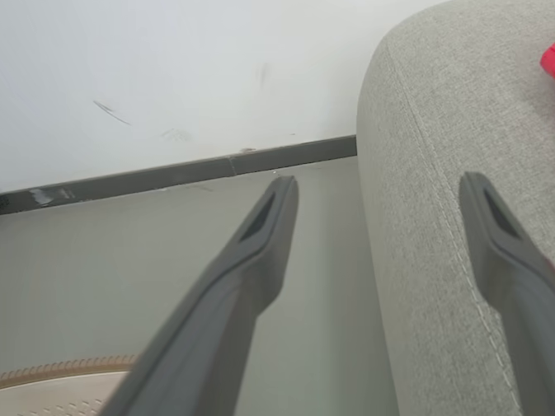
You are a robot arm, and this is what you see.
From the viewpoint of this photo, the point at (39, 19) is 61.4 cm away.
Seen from the camera, the dark baseboard near (158, 175) lies at a depth of 80.6 cm.
The point at (519, 128) has a depth from the camera of 18.2 cm.
Of the point at (449, 390) and the point at (177, 244), the shallower in depth is the point at (449, 390).
The range from the camera to the point at (421, 363) is 19.4 cm.
Along the camera's viewing axis, the point at (153, 167) is 80.0 cm out.
Going straight from the dark baseboard near (158, 175) to the point at (449, 390) covers 71.5 cm.
From where the picture was taken, the point at (173, 105) is about 70.6 cm away.
